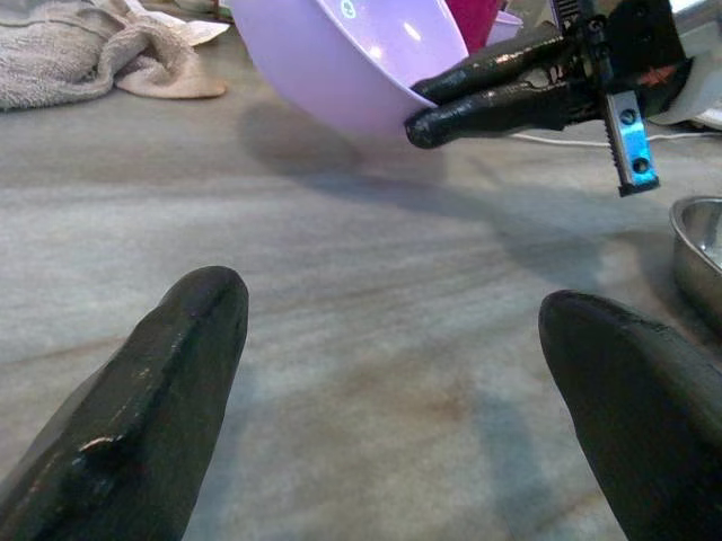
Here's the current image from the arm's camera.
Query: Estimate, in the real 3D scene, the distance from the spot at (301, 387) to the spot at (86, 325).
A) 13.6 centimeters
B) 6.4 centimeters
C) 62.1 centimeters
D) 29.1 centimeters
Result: B
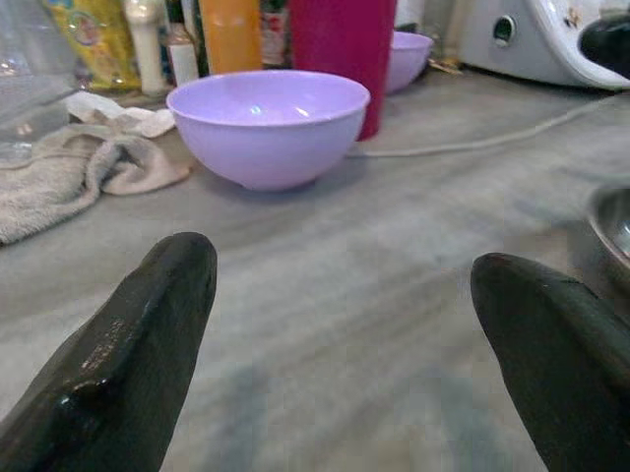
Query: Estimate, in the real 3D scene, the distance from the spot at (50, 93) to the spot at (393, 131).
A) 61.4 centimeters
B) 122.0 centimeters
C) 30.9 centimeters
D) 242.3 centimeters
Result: C
